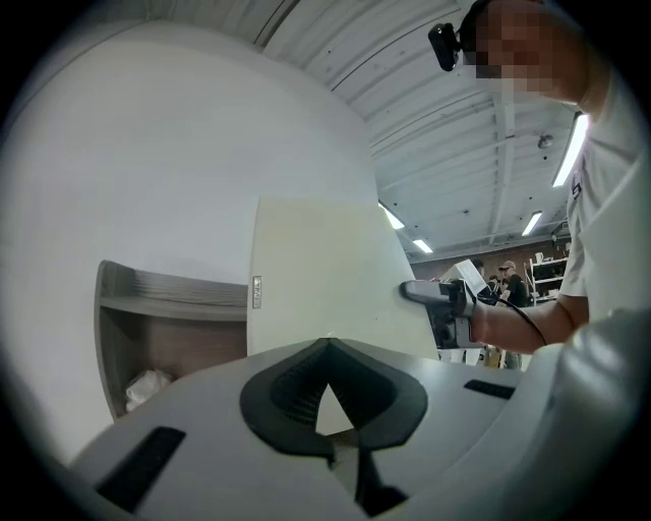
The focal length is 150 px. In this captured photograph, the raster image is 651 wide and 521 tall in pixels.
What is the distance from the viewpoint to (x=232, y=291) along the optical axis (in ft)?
1.104

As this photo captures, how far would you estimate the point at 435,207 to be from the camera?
2538 mm

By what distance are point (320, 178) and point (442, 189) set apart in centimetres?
255.8

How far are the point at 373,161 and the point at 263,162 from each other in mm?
1797

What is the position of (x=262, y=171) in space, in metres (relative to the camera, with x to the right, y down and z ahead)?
(-0.206, -0.292, 0.443)

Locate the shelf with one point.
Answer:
[164,296]

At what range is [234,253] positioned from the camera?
1.176 ft

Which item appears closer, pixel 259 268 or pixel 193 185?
pixel 259 268

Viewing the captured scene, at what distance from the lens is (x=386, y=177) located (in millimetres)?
2008

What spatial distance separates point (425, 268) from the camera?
5058 mm

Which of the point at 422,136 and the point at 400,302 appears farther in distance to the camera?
the point at 422,136

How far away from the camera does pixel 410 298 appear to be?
207mm

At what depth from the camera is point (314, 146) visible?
2.077 feet

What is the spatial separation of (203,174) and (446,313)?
24.63 inches

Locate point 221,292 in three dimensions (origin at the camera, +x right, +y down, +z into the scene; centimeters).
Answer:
(-24.7, 7.7, 31.8)

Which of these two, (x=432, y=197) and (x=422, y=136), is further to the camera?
(x=432, y=197)

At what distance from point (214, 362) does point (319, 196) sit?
641 millimetres

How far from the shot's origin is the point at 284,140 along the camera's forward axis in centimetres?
51.8
